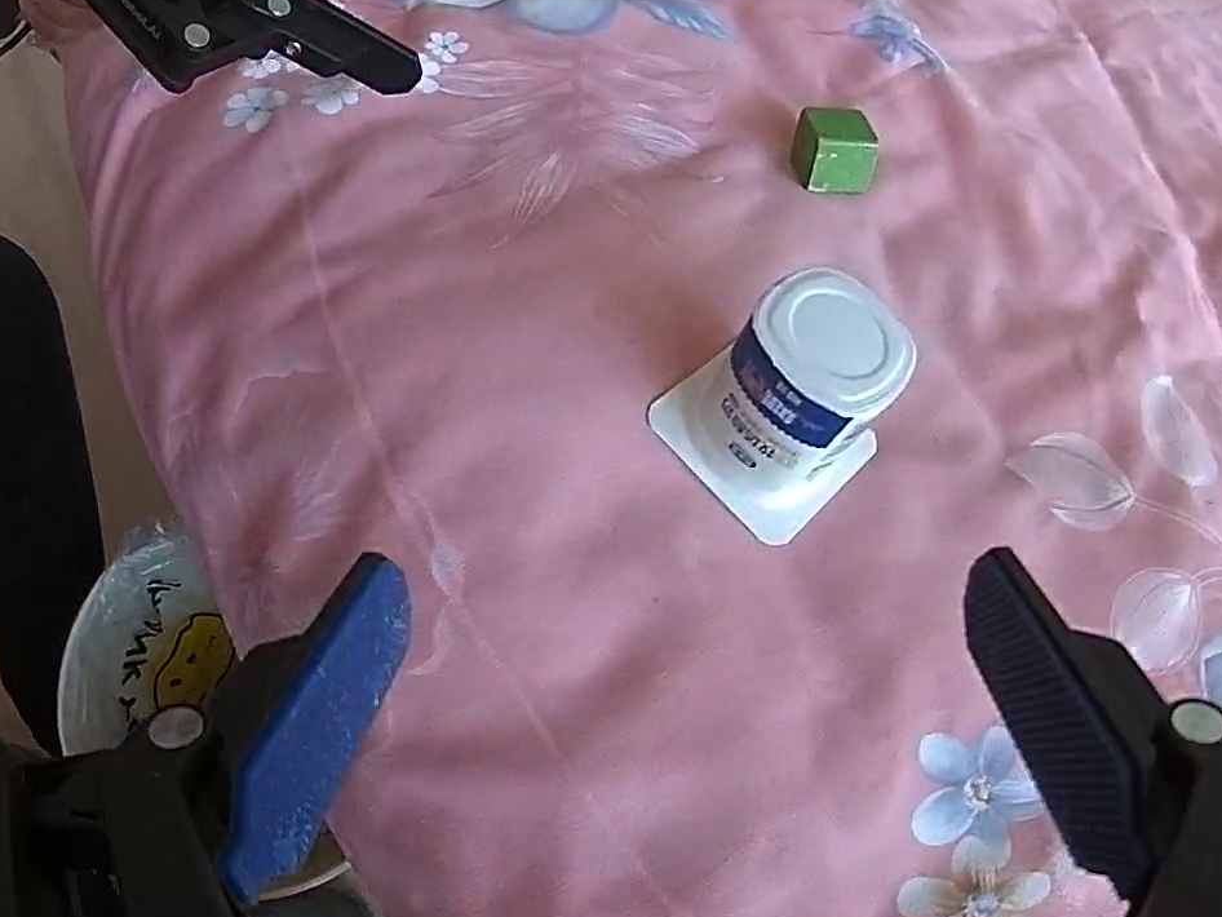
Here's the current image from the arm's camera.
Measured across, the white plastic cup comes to 4 centimeters.
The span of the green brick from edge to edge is 4 centimeters.
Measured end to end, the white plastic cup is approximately 7 centimeters.
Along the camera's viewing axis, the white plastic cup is 21 centimeters out.
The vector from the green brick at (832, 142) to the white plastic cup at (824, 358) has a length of 16 centimeters.
